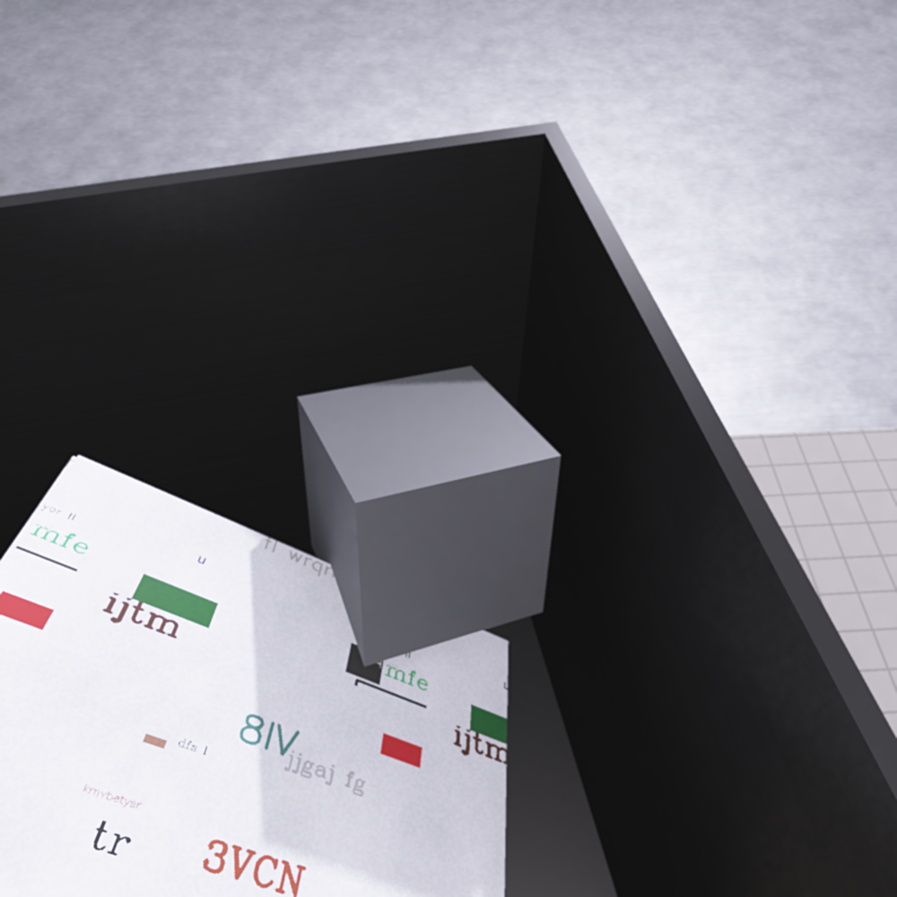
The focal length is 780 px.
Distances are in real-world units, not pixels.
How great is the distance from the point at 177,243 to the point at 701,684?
0.177 meters

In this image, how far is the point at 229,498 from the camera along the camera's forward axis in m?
0.316

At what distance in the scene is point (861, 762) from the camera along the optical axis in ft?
0.394

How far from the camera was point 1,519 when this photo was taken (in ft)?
0.966

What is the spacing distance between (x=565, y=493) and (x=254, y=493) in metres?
0.131

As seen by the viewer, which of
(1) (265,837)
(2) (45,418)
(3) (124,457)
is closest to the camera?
(1) (265,837)

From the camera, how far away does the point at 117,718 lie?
14.5 cm

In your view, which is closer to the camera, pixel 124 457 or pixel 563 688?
pixel 124 457

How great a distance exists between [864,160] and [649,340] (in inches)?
70.44

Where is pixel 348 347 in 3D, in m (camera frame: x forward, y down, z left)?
(0.263, -0.034, 0.034)

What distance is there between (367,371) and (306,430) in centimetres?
8.7

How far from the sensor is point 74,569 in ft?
0.526

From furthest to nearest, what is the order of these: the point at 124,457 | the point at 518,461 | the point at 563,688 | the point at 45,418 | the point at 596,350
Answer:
the point at 563,688 → the point at 124,457 → the point at 45,418 → the point at 596,350 → the point at 518,461

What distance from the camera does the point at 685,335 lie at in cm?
134.2

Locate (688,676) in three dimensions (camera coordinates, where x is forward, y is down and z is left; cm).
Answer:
(18.4, 5.4, -5.7)

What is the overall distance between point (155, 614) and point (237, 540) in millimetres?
29

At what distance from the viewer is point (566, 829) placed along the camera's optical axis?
1.013 feet

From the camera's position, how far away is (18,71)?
6.132 ft

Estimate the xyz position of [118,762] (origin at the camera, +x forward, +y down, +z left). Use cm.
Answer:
(14.0, 5.7, 6.0)

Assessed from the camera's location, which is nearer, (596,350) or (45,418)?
(596,350)

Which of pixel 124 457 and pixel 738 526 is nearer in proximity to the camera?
pixel 738 526

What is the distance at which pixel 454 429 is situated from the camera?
181mm

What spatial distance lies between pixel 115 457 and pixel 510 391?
14.8cm
